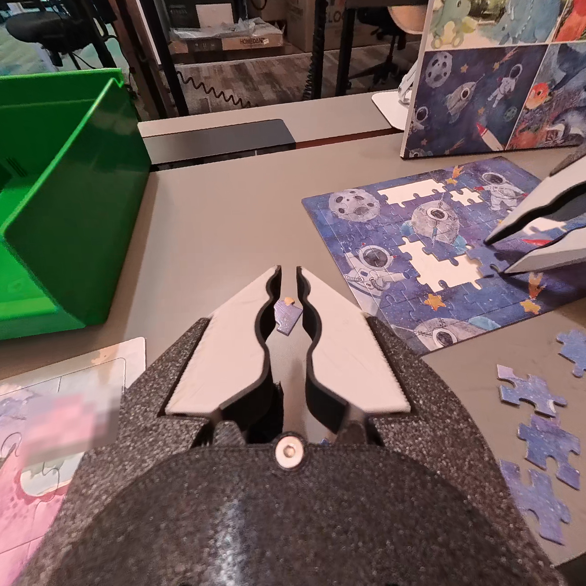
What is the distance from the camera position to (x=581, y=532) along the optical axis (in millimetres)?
132

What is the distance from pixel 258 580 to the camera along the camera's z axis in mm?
37

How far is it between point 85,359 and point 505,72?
538mm

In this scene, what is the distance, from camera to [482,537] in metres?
0.041

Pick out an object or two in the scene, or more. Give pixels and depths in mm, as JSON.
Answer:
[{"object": "green bin", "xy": [73, 190], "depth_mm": 179}, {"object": "grey bench", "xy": [222, 222], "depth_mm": 281}]

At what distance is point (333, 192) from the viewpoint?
309 mm

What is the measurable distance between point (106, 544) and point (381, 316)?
0.200 m

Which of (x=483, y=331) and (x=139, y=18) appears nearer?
(x=483, y=331)

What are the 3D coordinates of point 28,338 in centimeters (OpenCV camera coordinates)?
(-21.8, 3.7, 20.3)

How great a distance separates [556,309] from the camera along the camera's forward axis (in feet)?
0.685

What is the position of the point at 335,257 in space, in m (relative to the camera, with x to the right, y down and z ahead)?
(0.043, -0.036, 0.248)

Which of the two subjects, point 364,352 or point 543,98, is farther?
point 543,98

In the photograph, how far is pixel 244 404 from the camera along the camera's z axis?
67mm

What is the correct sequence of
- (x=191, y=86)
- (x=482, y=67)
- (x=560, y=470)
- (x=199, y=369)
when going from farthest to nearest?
(x=191, y=86)
(x=482, y=67)
(x=560, y=470)
(x=199, y=369)

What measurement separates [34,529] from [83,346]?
111mm

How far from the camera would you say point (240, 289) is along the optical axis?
228 millimetres

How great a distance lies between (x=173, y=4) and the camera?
9.073 feet

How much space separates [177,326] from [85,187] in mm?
130
